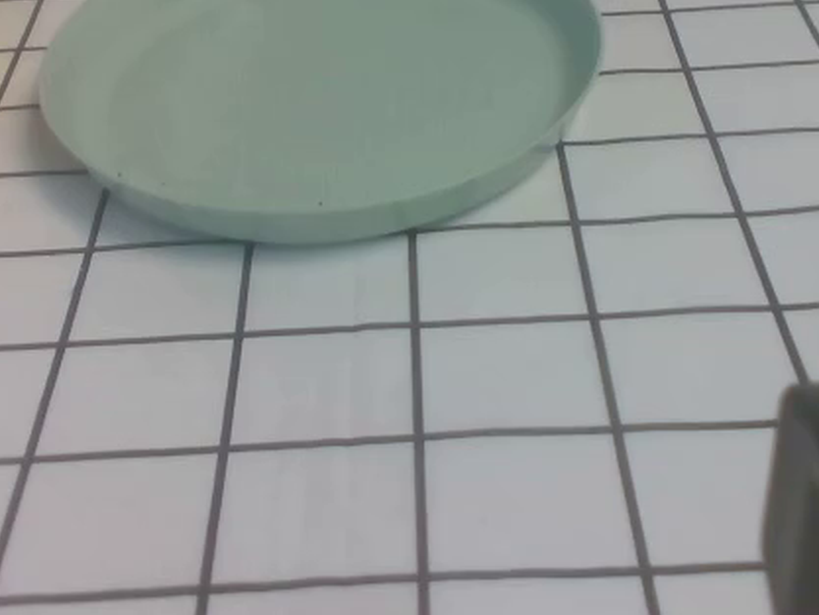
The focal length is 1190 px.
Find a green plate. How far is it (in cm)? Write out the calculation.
Position in the image: (305, 81)
Edges: (42, 80), (592, 80)
Size in the image = 592 − 42 = 550 px
Physical size ≈ 18.1 cm
Distance from the camera = focal length × physical size / size in the image = 1190 × 18.1 / 550 = 39.2 cm
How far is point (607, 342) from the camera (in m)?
0.32
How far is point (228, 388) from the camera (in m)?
0.31
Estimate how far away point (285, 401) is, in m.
0.30
